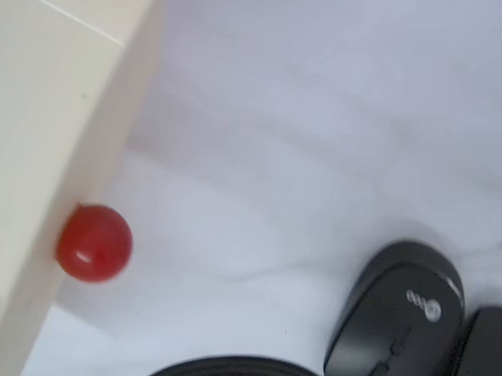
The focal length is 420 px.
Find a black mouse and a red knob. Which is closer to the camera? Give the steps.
Black mouse: pixel (402, 314), depth ≈ 23.2 cm
Red knob: pixel (96, 237), depth ≈ 17.2 cm
Compare the depths: 17.2 < 23.2
Answer: red knob
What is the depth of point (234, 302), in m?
0.259
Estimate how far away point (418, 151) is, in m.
0.267
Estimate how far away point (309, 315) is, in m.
0.260
